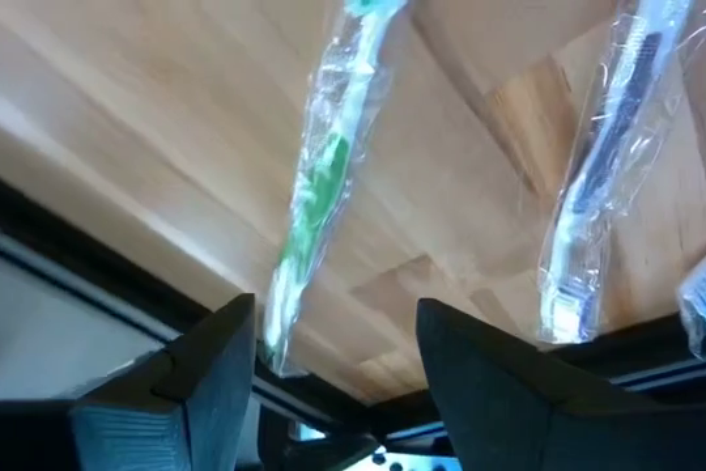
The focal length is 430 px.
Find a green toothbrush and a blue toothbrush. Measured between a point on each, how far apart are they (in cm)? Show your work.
Green toothbrush: at (322, 196), depth ≈ 14.0 cm
Blue toothbrush: at (596, 196), depth ≈ 13.6 cm
Offset in the image plane ≈ 8.9 cm
Depth offset = 14.0 - 13.6 = 0.4 cm
Distance = √(offset in the image plane² + depth offset²) = √(8.9² + 0.4²) = 8.9 cm
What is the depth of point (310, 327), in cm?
20.3
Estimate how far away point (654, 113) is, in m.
0.117
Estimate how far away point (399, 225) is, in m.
0.154
